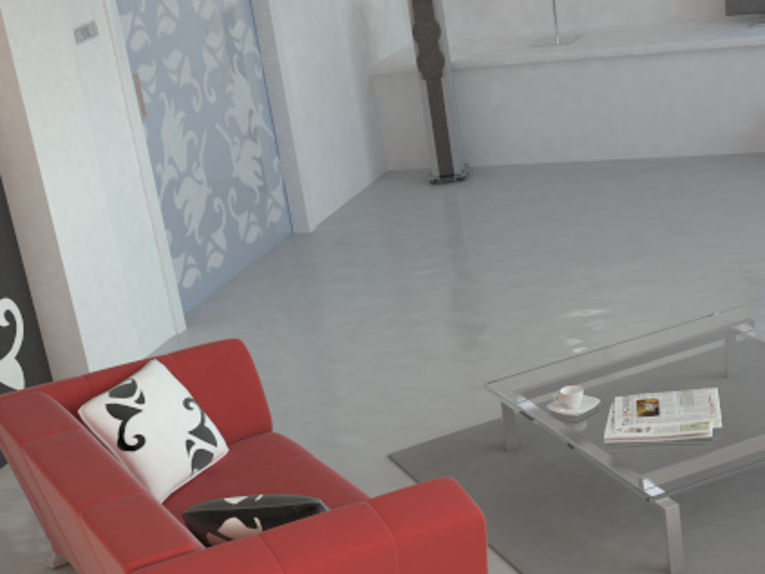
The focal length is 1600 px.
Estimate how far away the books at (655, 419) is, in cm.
526.0
